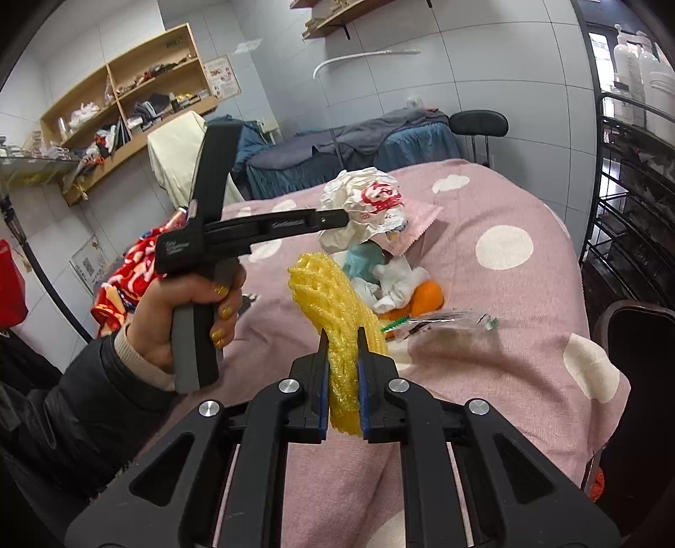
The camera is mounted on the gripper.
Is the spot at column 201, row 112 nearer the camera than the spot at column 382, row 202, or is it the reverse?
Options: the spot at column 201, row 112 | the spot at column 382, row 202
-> the spot at column 382, row 202
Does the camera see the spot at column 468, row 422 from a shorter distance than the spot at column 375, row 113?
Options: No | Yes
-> Yes
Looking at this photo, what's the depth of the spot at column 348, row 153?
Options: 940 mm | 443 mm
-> 940 mm
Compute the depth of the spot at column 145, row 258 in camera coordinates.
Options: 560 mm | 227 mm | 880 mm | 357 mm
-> 560 mm
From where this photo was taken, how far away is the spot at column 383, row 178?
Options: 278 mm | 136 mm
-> 278 mm
